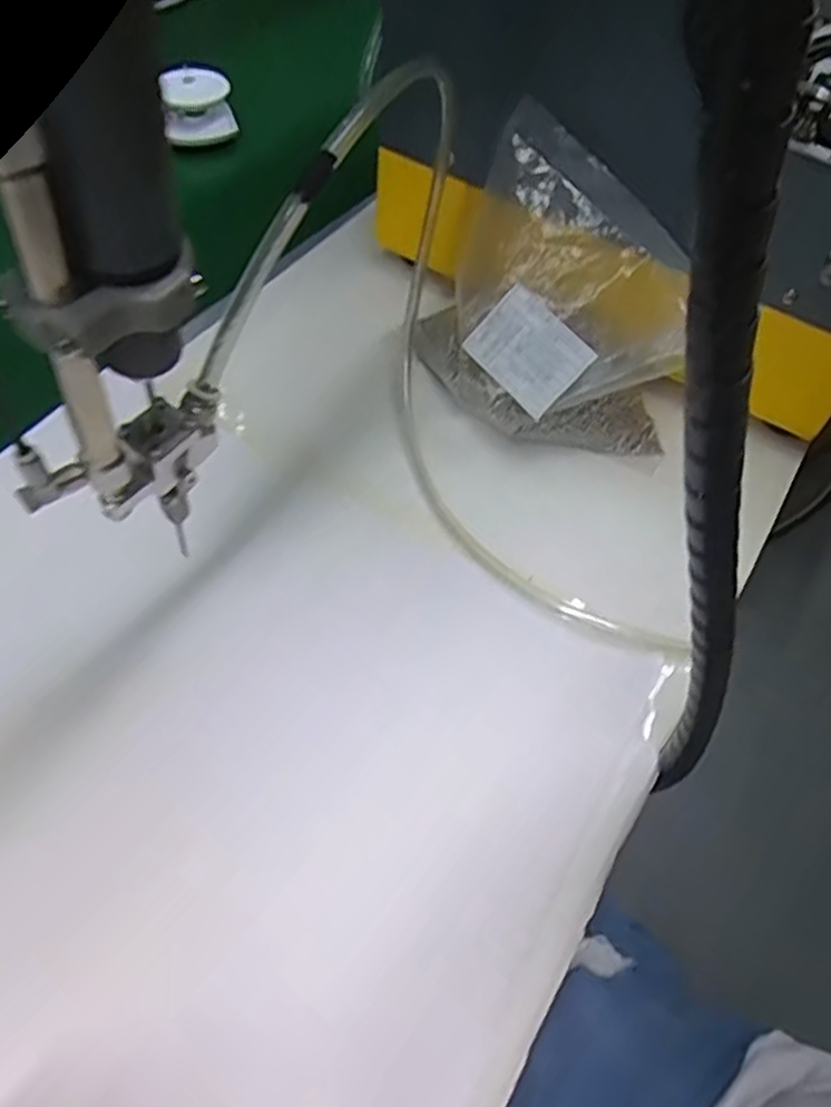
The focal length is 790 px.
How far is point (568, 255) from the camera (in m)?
0.461
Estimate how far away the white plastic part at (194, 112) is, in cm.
71.7
